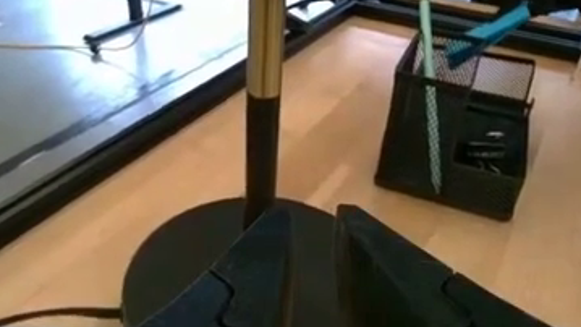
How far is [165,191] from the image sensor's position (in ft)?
1.328

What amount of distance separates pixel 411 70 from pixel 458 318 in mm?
375

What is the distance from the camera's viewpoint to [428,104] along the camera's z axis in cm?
39.0

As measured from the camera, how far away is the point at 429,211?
404 mm

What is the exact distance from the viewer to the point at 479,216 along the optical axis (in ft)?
1.327

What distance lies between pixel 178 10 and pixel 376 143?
3.102 meters

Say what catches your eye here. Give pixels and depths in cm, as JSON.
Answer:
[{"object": "teal pencil", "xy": [431, 89], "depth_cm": 38.2}]

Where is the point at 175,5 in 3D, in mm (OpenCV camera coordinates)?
(-754, -1032, 3345)

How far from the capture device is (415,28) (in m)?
0.746

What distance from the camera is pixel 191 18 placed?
321.9cm

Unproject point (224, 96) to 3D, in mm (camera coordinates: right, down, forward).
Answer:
(-70, -70, 541)

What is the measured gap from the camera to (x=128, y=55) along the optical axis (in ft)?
8.832

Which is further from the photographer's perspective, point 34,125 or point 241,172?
point 34,125

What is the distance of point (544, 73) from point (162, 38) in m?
2.573

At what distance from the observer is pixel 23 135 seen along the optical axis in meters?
1.995

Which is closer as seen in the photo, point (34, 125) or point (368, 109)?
point (368, 109)

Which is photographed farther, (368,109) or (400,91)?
(368,109)

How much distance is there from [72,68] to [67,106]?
1.288ft
